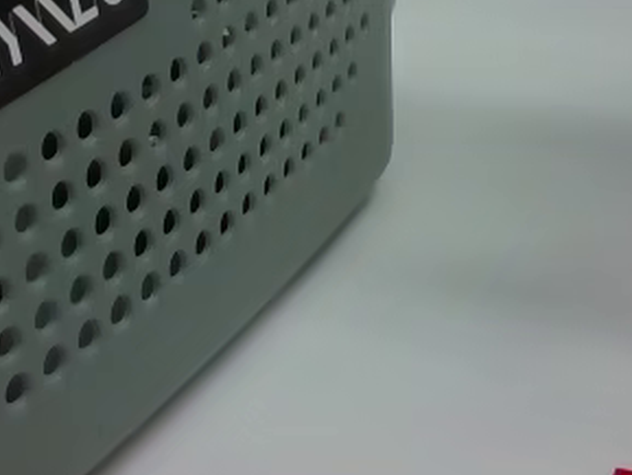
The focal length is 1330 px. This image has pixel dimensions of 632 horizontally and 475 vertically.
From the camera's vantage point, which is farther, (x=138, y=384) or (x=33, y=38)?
(x=138, y=384)

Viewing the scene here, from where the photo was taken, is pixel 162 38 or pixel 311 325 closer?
pixel 162 38

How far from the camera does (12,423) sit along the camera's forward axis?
0.250m

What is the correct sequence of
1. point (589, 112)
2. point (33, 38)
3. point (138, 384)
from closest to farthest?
point (33, 38) → point (138, 384) → point (589, 112)

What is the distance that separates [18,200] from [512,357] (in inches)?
5.23

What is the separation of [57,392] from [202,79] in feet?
0.243

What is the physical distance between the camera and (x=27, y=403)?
0.252 metres

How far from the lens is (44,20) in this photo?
0.778 feet

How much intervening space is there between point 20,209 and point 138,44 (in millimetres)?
43

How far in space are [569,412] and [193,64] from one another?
11.2 cm

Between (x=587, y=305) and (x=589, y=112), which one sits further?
(x=589, y=112)

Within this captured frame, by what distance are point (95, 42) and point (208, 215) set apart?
2.30 inches

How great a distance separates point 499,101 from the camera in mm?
458

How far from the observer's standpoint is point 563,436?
0.958 ft

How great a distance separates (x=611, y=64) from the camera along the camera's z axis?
1.575 feet

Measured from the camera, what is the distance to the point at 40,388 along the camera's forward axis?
10.05 inches

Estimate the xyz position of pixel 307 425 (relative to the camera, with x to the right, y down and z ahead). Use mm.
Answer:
(-2, 42, 301)

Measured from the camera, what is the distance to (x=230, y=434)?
11.82 inches

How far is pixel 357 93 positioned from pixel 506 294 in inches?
2.65

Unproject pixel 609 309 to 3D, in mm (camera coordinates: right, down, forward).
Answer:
(72, 18, 335)

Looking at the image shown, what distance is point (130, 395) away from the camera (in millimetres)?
283

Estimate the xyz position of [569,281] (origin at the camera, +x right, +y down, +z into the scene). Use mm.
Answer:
(65, 11, 349)

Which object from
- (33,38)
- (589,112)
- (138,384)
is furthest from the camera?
(589,112)
